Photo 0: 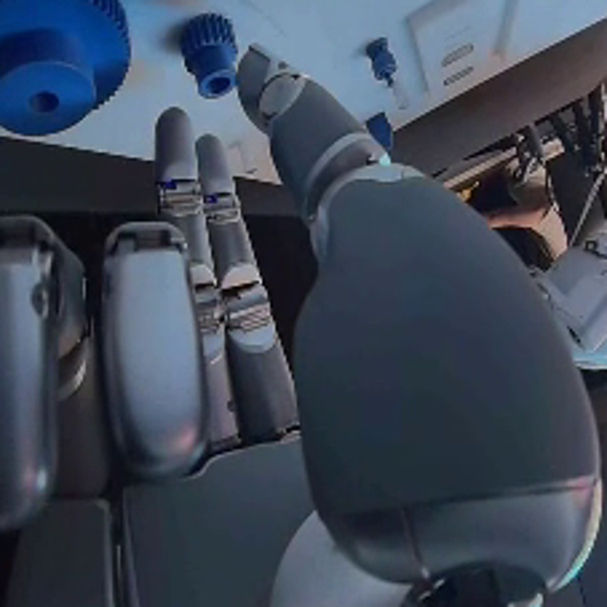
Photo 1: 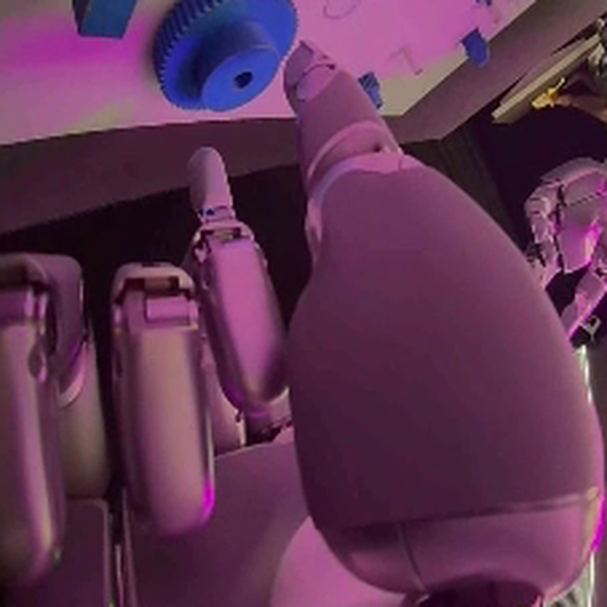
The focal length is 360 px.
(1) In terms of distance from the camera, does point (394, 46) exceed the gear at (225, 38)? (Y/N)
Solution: Y
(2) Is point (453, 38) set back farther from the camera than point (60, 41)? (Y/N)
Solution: Y
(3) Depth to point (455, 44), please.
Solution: Point (455, 44) sits about 0.263 meters away.
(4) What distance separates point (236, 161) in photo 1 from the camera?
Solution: Somewhere near 0.279 meters.
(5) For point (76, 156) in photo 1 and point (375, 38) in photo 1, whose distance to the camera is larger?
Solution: Point (375, 38) in photo 1, I'd say.
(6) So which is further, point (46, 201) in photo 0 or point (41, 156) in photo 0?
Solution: Point (46, 201) in photo 0, it's more distant.
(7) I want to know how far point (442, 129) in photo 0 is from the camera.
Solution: The depth is 0.394 meters.
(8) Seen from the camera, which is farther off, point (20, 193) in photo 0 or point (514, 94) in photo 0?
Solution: My answer is point (514, 94) in photo 0.
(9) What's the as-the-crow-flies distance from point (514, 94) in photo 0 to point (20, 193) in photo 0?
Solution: 0.489 meters or so.
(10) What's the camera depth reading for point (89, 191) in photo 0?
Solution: 0.216 meters from the camera.
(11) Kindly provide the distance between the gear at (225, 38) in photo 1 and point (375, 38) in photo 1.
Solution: Straight line: 0.124 meters.
